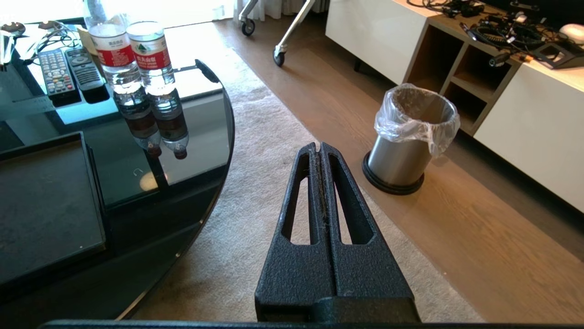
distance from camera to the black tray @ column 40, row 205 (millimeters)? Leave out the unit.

424

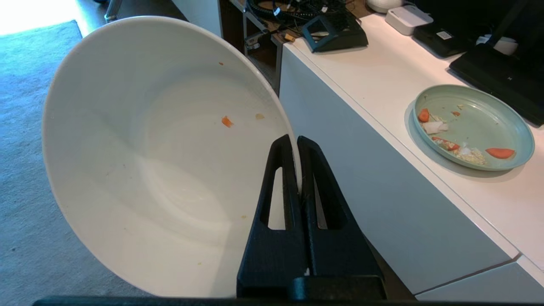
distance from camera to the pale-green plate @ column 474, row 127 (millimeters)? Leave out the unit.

497

